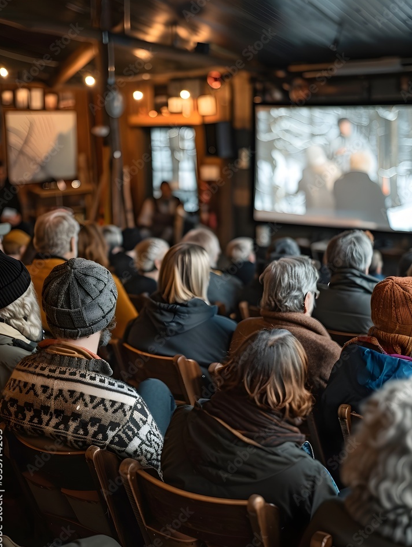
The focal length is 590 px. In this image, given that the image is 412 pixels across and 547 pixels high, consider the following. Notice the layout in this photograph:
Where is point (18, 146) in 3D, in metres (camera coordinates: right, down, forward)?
(-2.76, -1.86, 8.64)

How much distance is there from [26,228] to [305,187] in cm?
371

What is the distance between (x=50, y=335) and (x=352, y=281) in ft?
5.47

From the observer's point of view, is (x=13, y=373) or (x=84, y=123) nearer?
(x=13, y=373)

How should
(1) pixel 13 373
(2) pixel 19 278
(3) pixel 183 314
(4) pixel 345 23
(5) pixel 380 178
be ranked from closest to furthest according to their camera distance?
(1) pixel 13 373, (2) pixel 19 278, (3) pixel 183 314, (4) pixel 345 23, (5) pixel 380 178

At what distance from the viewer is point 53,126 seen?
9.11 metres

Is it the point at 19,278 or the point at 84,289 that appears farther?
the point at 19,278

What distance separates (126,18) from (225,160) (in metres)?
2.75

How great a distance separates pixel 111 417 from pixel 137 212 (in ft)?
27.2

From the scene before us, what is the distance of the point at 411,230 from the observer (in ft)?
23.4

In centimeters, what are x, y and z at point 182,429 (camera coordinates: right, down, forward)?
(-7, 46, 172)

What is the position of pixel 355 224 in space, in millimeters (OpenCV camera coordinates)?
(1947, -638, 7658)

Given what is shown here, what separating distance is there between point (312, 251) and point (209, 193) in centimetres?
242

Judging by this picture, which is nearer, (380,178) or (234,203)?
(380,178)

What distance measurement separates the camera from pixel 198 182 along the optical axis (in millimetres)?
9246

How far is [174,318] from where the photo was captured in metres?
2.77

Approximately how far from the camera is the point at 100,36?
5.80m

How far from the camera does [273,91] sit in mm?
8160

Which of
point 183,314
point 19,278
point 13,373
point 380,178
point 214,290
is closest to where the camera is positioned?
point 13,373

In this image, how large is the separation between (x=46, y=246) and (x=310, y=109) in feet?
17.6

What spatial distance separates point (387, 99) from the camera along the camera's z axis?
24.1 ft

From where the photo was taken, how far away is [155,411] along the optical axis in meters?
2.34

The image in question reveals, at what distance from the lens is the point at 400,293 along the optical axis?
2.11 metres
